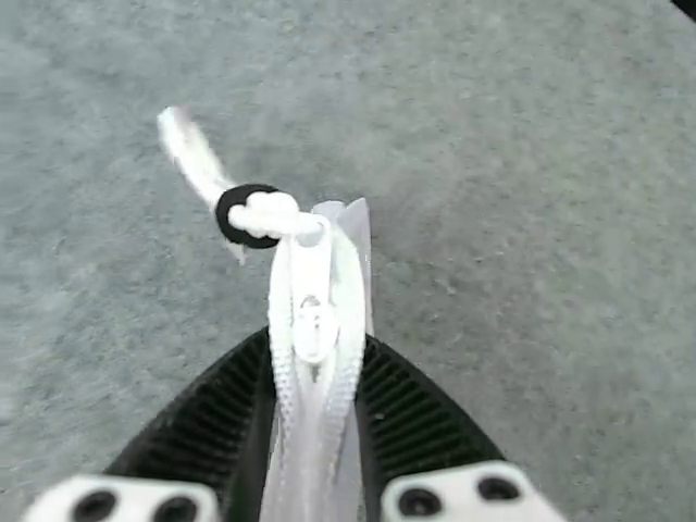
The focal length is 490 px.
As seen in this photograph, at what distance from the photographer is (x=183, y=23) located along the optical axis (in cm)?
29.5

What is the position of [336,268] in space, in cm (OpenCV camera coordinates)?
(0.0, 0.3, 12.5)

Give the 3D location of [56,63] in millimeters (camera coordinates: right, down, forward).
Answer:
(-155, -105, 273)

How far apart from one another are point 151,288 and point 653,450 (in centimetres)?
39.9

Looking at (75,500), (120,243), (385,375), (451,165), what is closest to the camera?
(75,500)

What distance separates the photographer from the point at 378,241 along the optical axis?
32.7cm

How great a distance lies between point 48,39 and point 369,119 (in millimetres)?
191

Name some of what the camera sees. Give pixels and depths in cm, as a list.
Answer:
- black bead (225, 206): 13.1 cm

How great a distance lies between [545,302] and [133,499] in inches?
13.65

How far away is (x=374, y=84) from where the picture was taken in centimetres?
33.1

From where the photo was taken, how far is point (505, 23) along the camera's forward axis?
365 mm

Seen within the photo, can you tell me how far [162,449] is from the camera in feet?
0.281

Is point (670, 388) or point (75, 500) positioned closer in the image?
point (75, 500)

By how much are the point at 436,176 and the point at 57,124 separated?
23.4 centimetres

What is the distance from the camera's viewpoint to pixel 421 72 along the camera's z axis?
0.342m

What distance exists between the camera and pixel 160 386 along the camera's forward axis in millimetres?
283

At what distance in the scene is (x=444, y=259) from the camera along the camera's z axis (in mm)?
342

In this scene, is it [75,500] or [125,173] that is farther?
[125,173]
